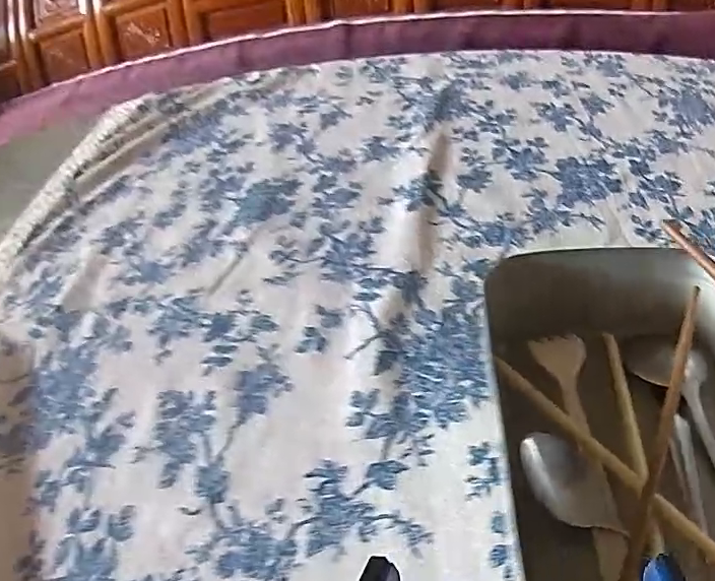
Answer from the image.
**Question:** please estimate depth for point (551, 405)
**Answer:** 25.3 cm.

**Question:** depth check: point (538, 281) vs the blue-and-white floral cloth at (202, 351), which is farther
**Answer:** The blue-and-white floral cloth at (202, 351).

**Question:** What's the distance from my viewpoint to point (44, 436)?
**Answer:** 32.1 cm.

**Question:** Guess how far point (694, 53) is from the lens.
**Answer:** 91.9 cm.

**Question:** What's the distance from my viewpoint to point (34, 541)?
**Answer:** 26.9 cm.

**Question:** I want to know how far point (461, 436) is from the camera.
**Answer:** 27.1 cm.

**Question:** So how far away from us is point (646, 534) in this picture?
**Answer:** 20.4 cm.

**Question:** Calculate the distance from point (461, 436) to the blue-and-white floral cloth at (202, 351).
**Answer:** 15.7 cm.

